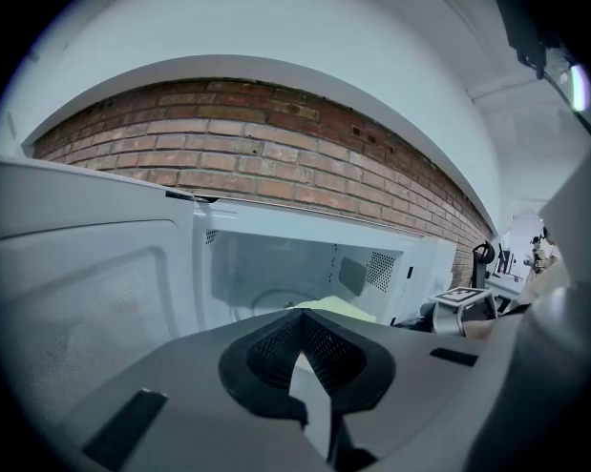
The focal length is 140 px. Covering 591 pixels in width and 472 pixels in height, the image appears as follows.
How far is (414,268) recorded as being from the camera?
210 mm

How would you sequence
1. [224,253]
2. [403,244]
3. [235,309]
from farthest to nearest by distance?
[224,253] > [235,309] > [403,244]

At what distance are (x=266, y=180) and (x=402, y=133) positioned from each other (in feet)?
1.933

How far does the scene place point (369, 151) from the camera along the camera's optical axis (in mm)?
486

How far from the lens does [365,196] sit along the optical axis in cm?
50.6

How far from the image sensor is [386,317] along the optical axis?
21.5 centimetres

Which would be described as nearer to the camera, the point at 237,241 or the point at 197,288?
the point at 197,288

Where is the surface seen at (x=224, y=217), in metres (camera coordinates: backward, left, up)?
(-0.138, 0.071, 0.018)

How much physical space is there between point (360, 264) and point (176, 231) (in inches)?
13.12

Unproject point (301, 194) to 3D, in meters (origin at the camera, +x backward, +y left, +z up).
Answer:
(-0.452, -0.018, 0.132)

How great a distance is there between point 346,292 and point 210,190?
47.9 centimetres

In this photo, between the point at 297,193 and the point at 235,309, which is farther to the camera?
the point at 297,193

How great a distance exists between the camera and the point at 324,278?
1.484 feet

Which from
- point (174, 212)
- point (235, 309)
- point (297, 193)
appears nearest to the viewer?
point (174, 212)

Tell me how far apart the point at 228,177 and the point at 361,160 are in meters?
0.472

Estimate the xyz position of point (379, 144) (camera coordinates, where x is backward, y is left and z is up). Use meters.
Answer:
(-0.492, -0.348, 0.387)

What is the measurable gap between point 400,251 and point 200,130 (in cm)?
61.5

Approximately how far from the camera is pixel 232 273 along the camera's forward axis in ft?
1.213

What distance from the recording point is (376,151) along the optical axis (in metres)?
0.493

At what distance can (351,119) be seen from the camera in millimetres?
452

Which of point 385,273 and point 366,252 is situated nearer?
point 385,273

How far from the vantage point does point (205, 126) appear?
35.3 centimetres

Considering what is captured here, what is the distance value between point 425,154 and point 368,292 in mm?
790
